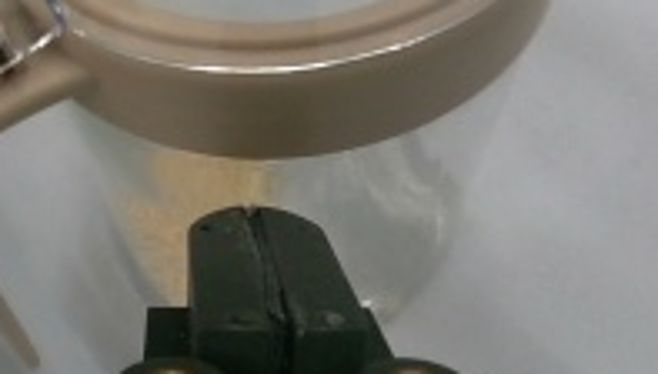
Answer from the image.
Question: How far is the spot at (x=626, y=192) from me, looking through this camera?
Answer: Depth: 18.3 centimeters.

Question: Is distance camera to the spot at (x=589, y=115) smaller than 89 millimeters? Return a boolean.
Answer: false

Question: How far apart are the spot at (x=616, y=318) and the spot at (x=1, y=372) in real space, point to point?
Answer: They're about 13.6 centimeters apart.

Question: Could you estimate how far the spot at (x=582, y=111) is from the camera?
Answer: Estimated at 19.5 centimeters.

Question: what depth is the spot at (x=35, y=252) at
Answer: That's 17.0 centimeters.

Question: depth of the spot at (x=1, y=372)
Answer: The spot at (x=1, y=372) sits about 15.4 centimeters away.

